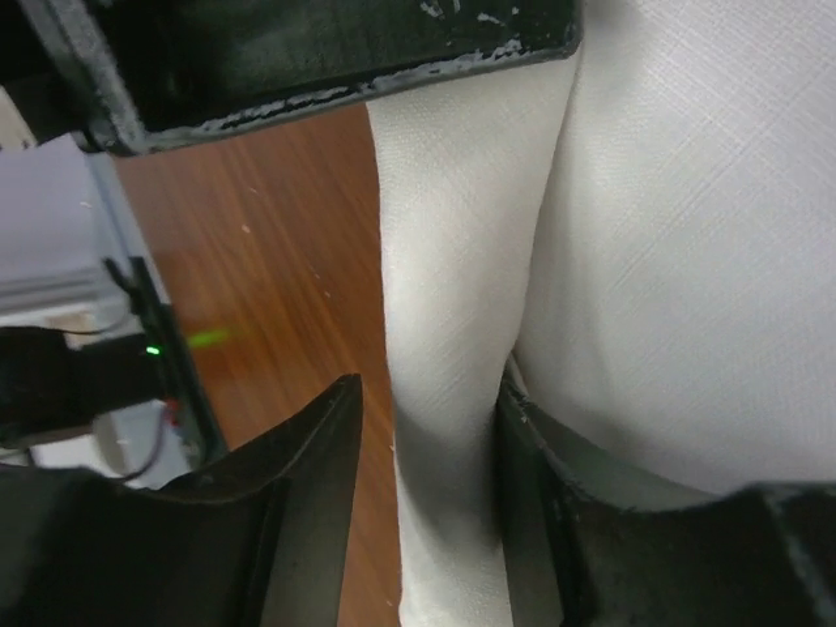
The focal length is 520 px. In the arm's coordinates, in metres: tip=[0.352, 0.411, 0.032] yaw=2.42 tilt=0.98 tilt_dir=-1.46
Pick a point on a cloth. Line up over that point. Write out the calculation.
Cloth: pixel (674, 336)
Where the gripper would land: (423, 383)
Error right in the image ≈ 0.063 m
Error up in the image ≈ 0.026 m
Image right, in the arm's axes = (cos(yaw), sin(yaw)) = (cos(2.42), sin(2.42)) = (-0.751, 0.661)
Image up, in the arm's axes = (-sin(yaw), cos(yaw)) = (-0.661, -0.751)
Move = error right * image right + error up * image up = 0.063 * (-0.751, 0.661) + 0.026 * (-0.661, -0.751) = (-0.064, 0.022) m
Goal = tip + move = (0.352, 0.411) + (-0.064, 0.022) = (0.288, 0.433) m
Length of the move = sqrt((-0.064)^2 + 0.022^2) = 0.068 m
Lined up before moving (within 0.02 m)? 0.068 >= 0.02, so no
